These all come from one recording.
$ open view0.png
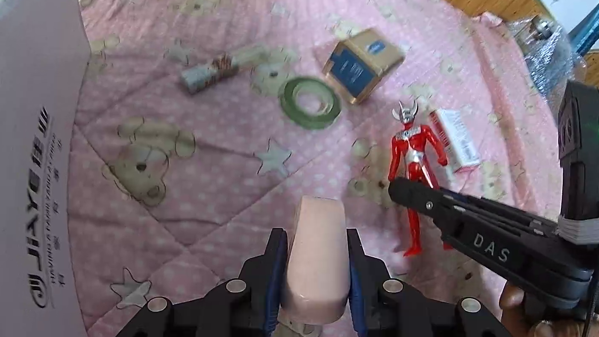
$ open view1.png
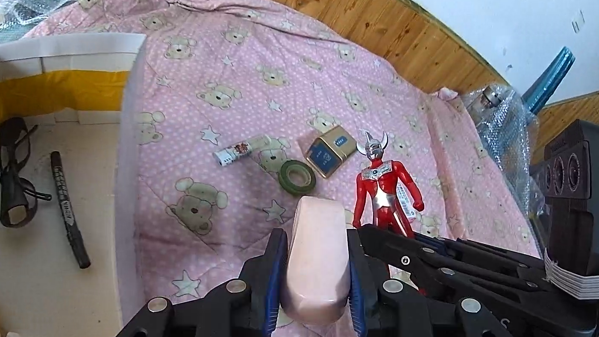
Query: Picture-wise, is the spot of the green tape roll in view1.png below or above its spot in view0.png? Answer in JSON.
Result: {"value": "below"}
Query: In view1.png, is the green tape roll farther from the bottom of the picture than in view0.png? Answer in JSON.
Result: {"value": "no"}
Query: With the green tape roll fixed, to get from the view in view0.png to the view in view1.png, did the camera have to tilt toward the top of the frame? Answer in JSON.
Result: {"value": "yes"}
